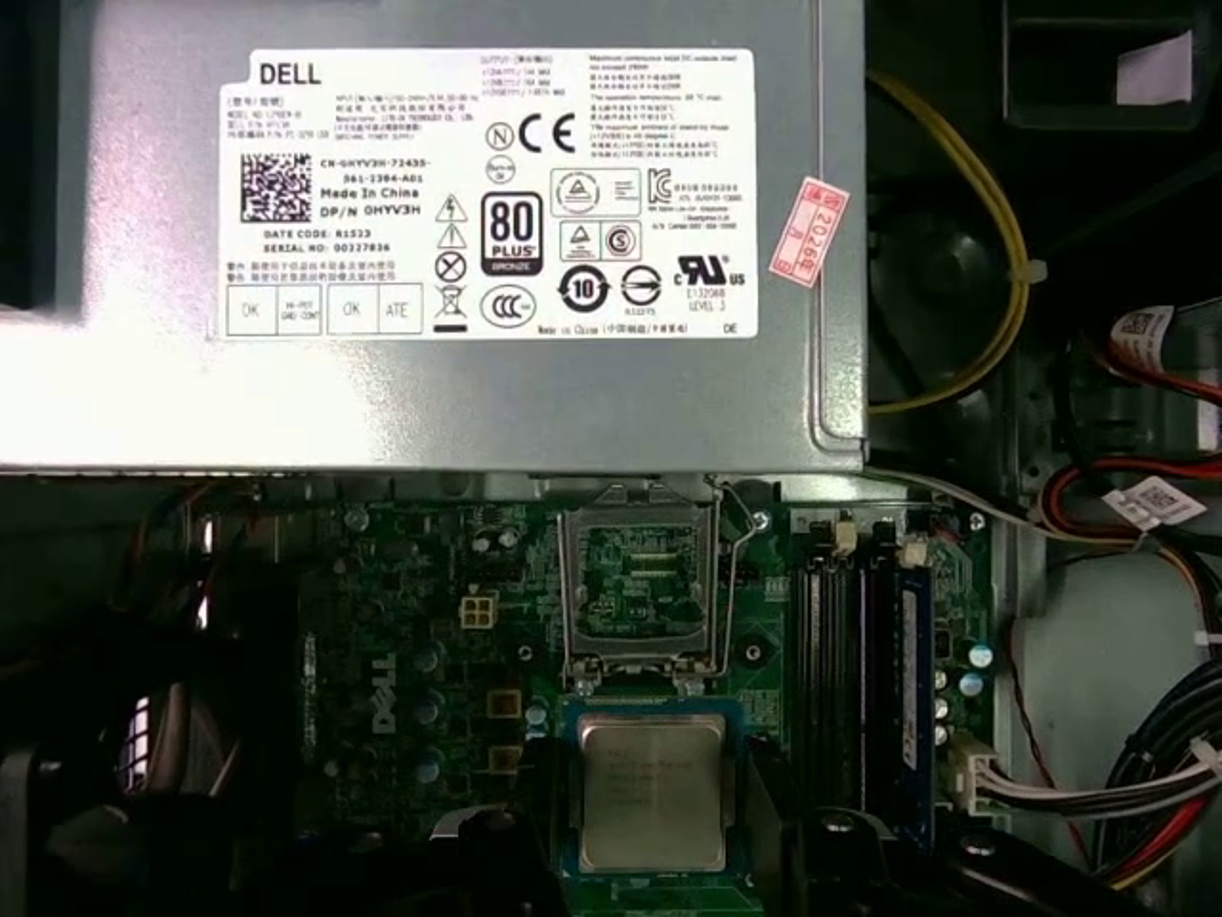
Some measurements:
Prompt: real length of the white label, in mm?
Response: About 78 mm

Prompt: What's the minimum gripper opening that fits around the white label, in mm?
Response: About 42 mm

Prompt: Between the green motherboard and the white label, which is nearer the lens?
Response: The white label

